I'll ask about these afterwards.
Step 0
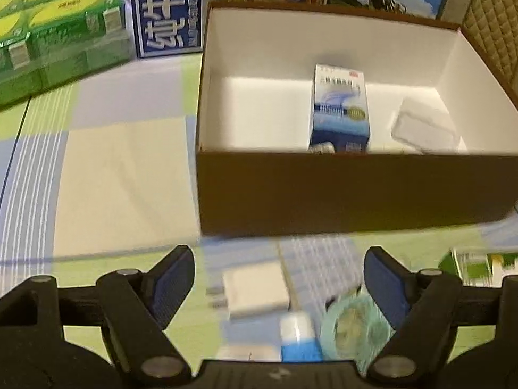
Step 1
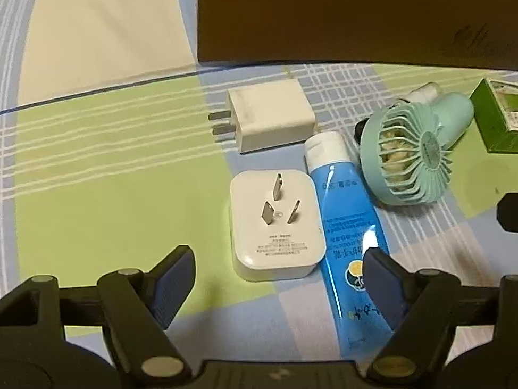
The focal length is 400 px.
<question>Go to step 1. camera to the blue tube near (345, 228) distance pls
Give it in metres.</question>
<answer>It's 0.229 m away.</answer>
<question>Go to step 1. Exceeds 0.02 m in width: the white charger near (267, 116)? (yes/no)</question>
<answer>Yes.</answer>
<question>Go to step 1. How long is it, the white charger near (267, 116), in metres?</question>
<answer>0.070 m end to end.</answer>
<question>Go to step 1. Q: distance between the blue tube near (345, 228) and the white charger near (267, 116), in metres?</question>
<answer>0.086 m or so.</answer>
